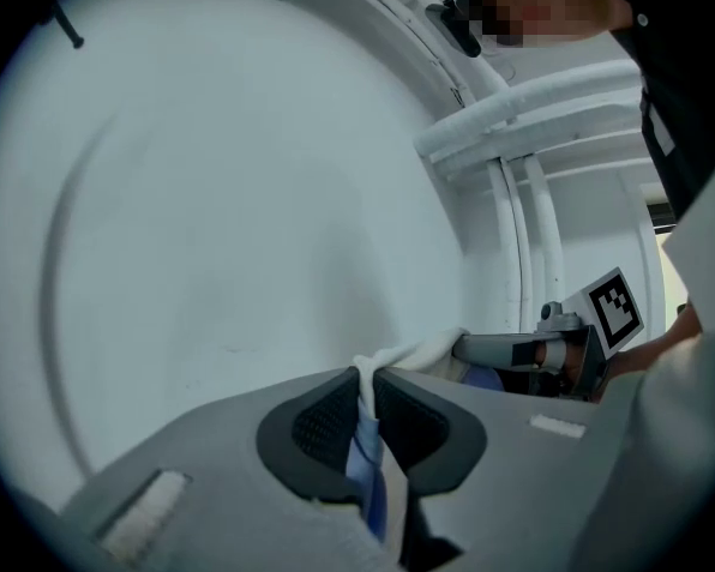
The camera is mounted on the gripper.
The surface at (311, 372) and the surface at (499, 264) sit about 42.2 inches from each other.
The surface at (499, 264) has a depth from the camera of 34.0 inches.
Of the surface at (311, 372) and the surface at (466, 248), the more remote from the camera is the surface at (466, 248).
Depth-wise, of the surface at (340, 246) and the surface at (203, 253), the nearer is the surface at (203, 253).
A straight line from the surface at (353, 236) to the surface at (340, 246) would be 2.2 inches long.
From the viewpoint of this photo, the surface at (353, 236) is 19.9 inches away.
